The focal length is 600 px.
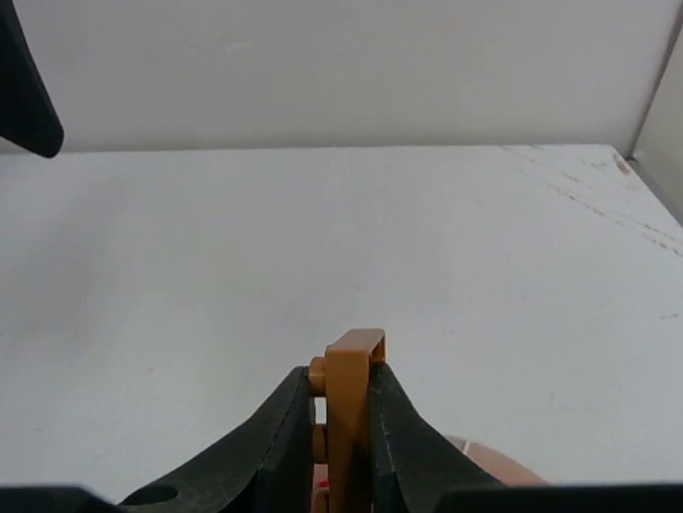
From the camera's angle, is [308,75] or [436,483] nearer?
[436,483]

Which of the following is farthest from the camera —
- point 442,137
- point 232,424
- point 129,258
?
point 442,137

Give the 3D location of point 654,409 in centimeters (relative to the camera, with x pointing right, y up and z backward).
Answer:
(19.7, -9.6, -36.1)

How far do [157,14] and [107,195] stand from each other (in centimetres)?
18.2

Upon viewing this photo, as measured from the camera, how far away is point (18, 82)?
25.5 centimetres

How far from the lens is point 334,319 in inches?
17.18

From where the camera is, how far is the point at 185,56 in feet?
2.06

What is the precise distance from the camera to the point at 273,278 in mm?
479

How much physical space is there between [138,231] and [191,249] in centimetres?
5.9

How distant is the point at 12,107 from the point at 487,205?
1.355 ft

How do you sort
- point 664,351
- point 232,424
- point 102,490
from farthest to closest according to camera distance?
point 664,351
point 232,424
point 102,490

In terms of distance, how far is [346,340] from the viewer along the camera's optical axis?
5.86 inches

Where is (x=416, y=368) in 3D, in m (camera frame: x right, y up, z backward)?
(0.050, -0.075, -0.395)

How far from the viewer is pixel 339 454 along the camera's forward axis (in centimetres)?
12.9

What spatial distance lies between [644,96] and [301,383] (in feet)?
2.16

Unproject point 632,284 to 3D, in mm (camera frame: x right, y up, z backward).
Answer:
(230, -22, -464)

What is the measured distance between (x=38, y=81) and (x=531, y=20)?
1.642 feet

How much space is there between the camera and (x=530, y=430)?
350mm

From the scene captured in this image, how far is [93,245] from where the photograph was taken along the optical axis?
0.52 m

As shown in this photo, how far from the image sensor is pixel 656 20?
1.995 ft

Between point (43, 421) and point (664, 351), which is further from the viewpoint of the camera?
point (664, 351)

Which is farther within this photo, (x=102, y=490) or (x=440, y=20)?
(x=440, y=20)

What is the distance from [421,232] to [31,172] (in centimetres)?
40.7
